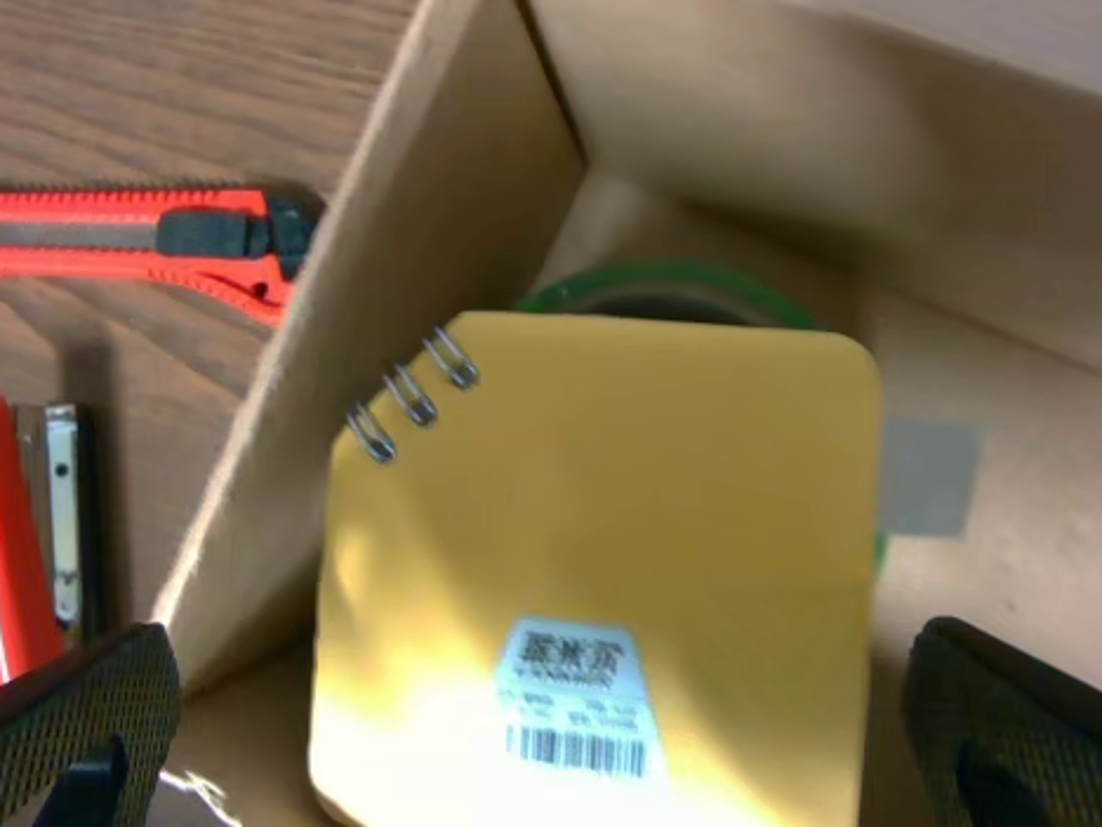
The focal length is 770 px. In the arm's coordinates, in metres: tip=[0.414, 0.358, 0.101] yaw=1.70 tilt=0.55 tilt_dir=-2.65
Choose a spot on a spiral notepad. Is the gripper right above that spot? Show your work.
Spiral notepad: pixel (601, 594)
Where the gripper would land: (557, 652)
Gap right in the picture: about 0.006 m
Gap up in the picture: about 0.008 m
Picture right, in the arm's axes = (cos(yaw), sin(yaw)) = (cos(1.70), sin(1.70)) = (-0.129, 0.992)
Picture up, in the arm's axes = (-sin(yaw), cos(yaw)) = (-0.992, -0.129)
Move = gap right * picture right + gap up * picture up = 0.006 * (-0.129, 0.992) + 0.008 * (-0.992, -0.129) = (-0.009, 0.005) m
Goal = tip + move = (0.414, 0.358) + (-0.009, 0.005) = (0.405, 0.363) m
Distance to move = sqrt((-0.009)^2 + 0.005^2) = 0.010 m
Lined up (within 0.02 m)? 0.010 < 0.02, so yes
